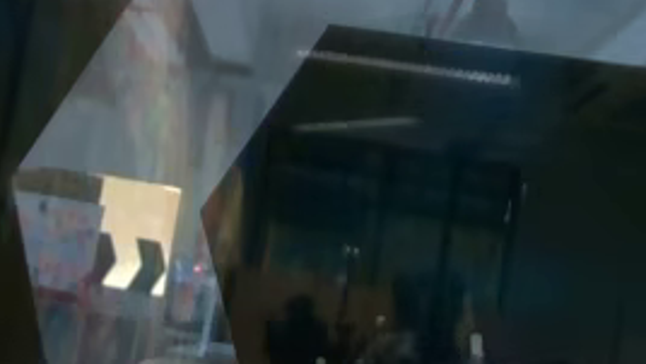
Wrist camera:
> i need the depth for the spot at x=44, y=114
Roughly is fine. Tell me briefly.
Roughly 0.79 metres from the viewpoint.
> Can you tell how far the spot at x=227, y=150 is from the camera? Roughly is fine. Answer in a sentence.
It's about 0.80 metres away.
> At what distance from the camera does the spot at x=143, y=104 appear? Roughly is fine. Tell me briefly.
0.80 metres, roughly.
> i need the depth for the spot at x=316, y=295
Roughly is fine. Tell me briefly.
0.78 metres or so.
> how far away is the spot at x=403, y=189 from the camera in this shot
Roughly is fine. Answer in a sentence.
Its depth is about 0.80 metres.
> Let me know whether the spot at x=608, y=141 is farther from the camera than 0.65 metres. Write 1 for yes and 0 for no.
1
